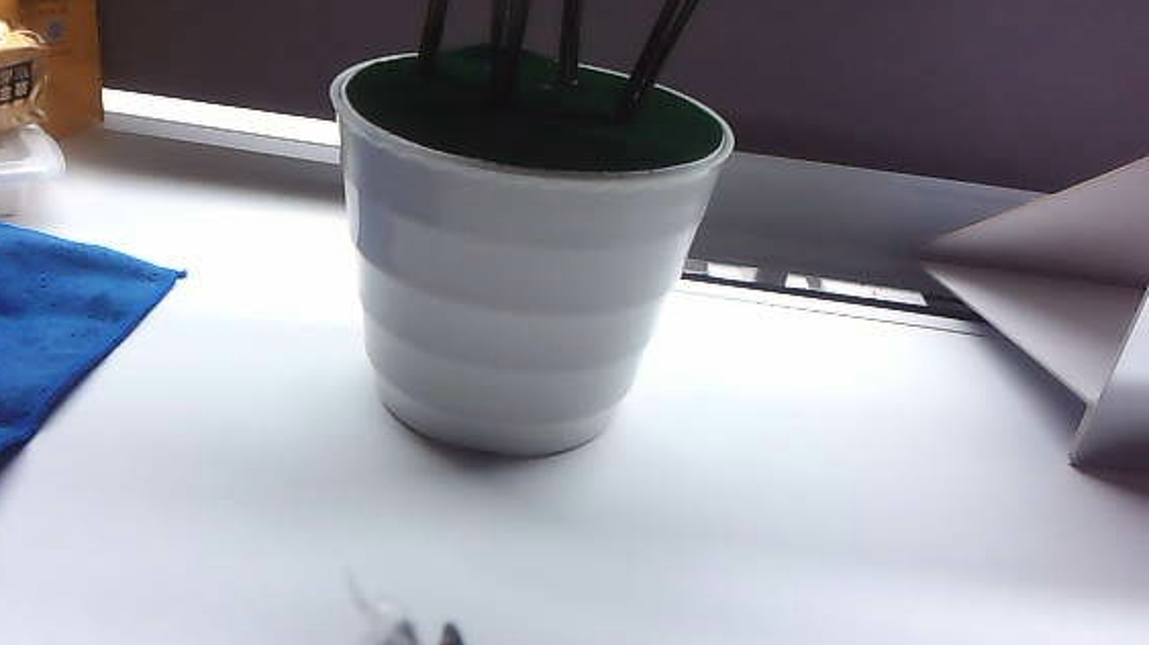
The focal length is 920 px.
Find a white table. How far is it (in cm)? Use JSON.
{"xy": [823, 574], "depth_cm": 34.7}
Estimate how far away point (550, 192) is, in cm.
31.1
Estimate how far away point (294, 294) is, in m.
0.496
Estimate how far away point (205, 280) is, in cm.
50.0
